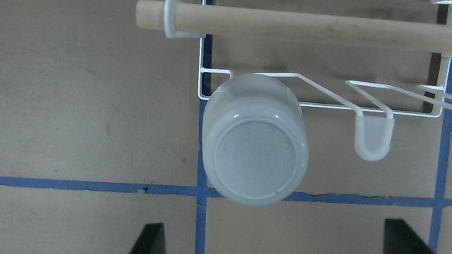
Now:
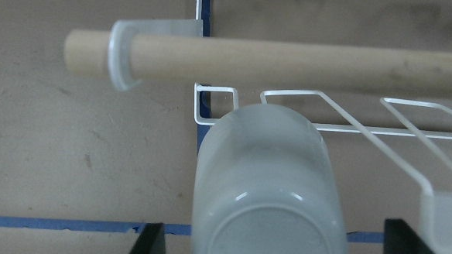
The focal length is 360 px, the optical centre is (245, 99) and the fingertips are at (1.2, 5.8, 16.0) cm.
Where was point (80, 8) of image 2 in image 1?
[109, 2]
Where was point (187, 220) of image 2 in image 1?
[188, 181]
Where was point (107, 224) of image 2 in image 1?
[121, 185]
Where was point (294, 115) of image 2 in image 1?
[275, 81]
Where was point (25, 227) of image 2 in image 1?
[50, 187]
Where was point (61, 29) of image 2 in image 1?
[92, 21]
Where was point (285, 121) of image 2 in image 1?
[269, 82]
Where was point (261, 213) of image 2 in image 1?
[251, 125]
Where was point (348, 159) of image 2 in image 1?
[322, 130]
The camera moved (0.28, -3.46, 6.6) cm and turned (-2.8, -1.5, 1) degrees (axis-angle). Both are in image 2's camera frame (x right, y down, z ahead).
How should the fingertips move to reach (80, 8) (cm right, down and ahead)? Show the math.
Same point in image 1: (109, 2)
Lens distortion: small
With the camera's turn undone = (109, 2) rotated by (2.8, 1.5, -1) degrees = (116, -14)
Shift in x = 116 - 80 = 36 px
Pixels from centre = 116 - 245 = -129 px
Depth = (focal length * move right - pixels from centre * move ahead) / shift = (360 * 0.28 - (-129) * 6.6) / 36 = (100.8 - (-851.4)) / 36 = 952.2 / 36 = 26.5 cm
Right of the camera = (x - centre x) * depth / focal length = (80 - 245) * 26.5 / 360 = -12.1 cm
Down from the camera = (y - centre y) * depth / focal length = (8 - 99) * 26.5 / 360 = -6.7 cm
From the fingertips = (right, down, depth) - fingertips = (-12.1, -6.7, 26.5) - (1.2, 5.8, 16.0) = (-13.3, -12.5, 10.5) cm
Is that point where the fingertips would close? no
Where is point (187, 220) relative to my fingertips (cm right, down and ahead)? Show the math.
Same point in image 1: (188, 181)
Lens distortion: small
With the camera's turn undone = (188, 181) rotated by (2.8, 1.5, -1) degrees = (199, 163)
Shift in y = 163 - 220 = -57 px
Pixels from centre = 163 - 99 = 64 px
Depth = (focal length * move down - pixels from centre * move ahead) / shift = (360 * (-3.46) - 64 * 6.6) / (-57) = (-1245.6 - 422.4) / (-57) = -1668 / (-57) = 29.3 cm
Right of the camera = (x - centre x) * depth / focal length = (187 - 245) * 29.3 / 360 = -4.7 cm
Down from the camera = (y - centre y) * depth / focal length = (220 - 99) * 29.3 / 360 = 9.8 cm
From the fingertips = (right, down, depth) - fingertips = (-4.7, 9.8, 29.3) - (1.2, 5.8, 16.0) = (-5.9, 4.0, 13.3) cm
Is that point where the fingertips would close? no
